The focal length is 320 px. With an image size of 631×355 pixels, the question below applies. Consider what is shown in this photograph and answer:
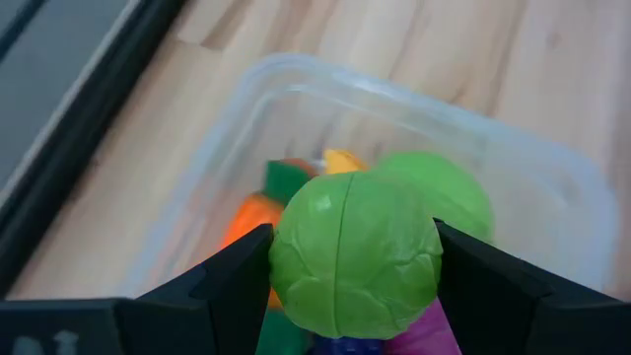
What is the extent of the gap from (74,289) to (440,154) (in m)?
0.24

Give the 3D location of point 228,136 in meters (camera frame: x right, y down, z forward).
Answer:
(-0.062, -0.030, 0.218)

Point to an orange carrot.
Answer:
(246, 222)

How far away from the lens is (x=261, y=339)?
13.3 cm

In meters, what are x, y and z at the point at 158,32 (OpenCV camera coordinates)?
(-0.121, -0.112, 0.239)

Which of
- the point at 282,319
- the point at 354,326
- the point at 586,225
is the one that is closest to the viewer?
the point at 354,326

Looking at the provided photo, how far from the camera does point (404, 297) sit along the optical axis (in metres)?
0.08

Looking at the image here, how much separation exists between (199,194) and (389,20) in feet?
0.61

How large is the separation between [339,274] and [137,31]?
244 mm

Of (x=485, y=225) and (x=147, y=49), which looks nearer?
(x=485, y=225)

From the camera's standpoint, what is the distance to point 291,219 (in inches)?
3.45

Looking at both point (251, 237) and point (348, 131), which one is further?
point (348, 131)

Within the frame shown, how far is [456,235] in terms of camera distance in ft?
0.30

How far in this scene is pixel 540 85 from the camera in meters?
0.22

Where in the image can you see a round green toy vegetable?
(356, 250)

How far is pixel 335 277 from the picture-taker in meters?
0.08

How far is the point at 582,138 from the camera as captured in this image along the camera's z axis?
0.20 m

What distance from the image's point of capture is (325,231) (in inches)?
3.18

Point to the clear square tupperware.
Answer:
[513,187]
